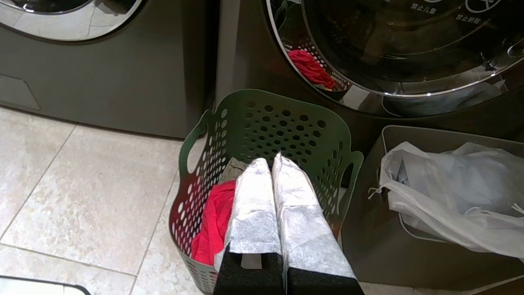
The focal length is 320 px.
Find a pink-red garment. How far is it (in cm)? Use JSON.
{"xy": [301, 58], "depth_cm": 61.4}
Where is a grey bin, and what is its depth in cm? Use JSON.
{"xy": [396, 255], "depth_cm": 62.1}
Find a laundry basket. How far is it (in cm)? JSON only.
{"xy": [261, 125], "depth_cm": 72.7}
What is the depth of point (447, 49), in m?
0.56
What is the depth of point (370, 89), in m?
0.62
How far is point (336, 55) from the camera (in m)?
0.59
